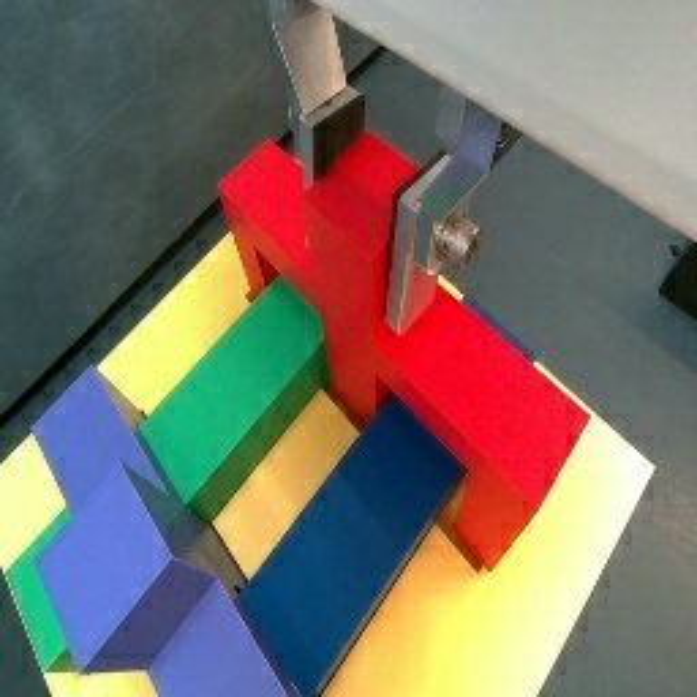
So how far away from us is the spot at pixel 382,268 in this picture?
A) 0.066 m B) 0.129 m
B
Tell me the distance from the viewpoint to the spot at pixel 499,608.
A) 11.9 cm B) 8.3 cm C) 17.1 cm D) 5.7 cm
C
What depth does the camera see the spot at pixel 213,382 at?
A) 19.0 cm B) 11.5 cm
A
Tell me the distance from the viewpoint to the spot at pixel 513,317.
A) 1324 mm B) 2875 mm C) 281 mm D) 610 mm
C
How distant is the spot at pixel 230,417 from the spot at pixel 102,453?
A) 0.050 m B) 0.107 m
A
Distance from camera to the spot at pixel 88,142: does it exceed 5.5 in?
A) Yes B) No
A
